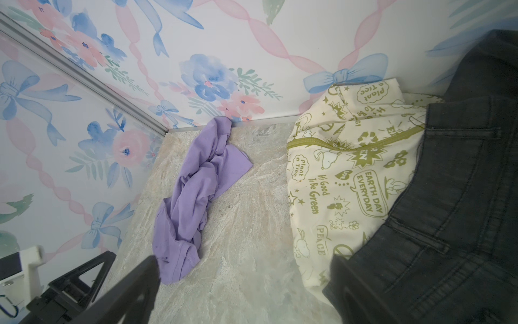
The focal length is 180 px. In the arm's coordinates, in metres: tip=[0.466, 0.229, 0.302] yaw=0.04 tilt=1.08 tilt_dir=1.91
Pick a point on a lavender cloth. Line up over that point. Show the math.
Lavender cloth: at (214, 165)
Where the gripper would land: (324, 272)
Error right in the picture ≈ -0.237 m
Error up in the picture ≈ 0.252 m
Picture right, in the arm's axes = (cos(yaw), sin(yaw)) = (cos(0.04), sin(0.04)) = (0.999, 0.040)
Picture up, in the arm's axes = (-sin(yaw), cos(yaw)) = (-0.040, 0.999)
Move = error right × picture right + error up × picture up = -0.237 × (0.999, 0.040) + 0.252 × (-0.040, 0.999) = (-0.247, 0.242) m
Target = tip + move = (0.466, 0.229) + (-0.247, 0.242) = (0.219, 0.471) m
Distance to move = √((-0.247)² + 0.242²) = 0.346 m
Already lined up (within 0.02 m)? 0.346 ≥ 0.02, so no
